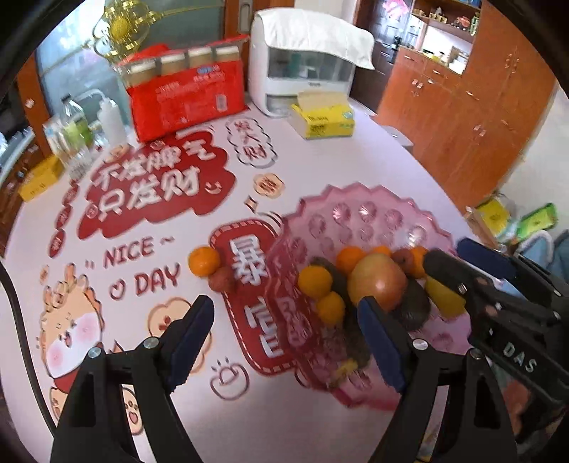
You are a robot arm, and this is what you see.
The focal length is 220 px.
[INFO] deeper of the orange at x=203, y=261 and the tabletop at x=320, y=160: the tabletop
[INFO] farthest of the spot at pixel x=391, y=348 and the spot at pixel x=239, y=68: the spot at pixel x=239, y=68
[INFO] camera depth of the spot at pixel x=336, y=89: 43.9 cm
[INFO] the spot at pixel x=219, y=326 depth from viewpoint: 22.8 cm
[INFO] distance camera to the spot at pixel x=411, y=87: 129.7 cm
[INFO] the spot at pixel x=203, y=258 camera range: 23.8 cm
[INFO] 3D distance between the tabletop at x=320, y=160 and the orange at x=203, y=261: 29.8 cm
